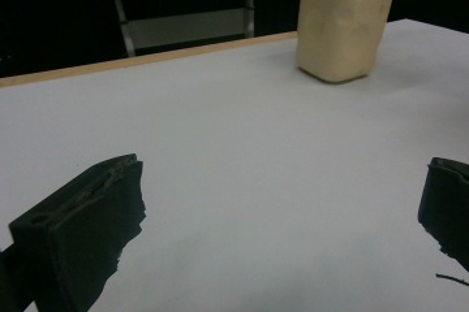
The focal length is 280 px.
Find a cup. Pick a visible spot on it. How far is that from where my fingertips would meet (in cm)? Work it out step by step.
Where the fingertips would meet: pixel (278, 175), depth ~ 11.4 cm
Cup: pixel (339, 35), depth ~ 30.8 cm
Ahead = object depth - fingertip depth = 30.8 - 11.4 = 19.4 cm
Right of the fingertips ~ 8.4 cm
Down from the fingertips ~ -14.0 cm
Total distance = sqrt(ahead**2 + right**2 + down**2) = sqrt(19.4**2 + 8.4**2 + (-14.0)**2) = 25.4 cm
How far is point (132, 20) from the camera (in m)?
1.509
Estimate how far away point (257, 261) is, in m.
0.161
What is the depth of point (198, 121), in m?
0.278
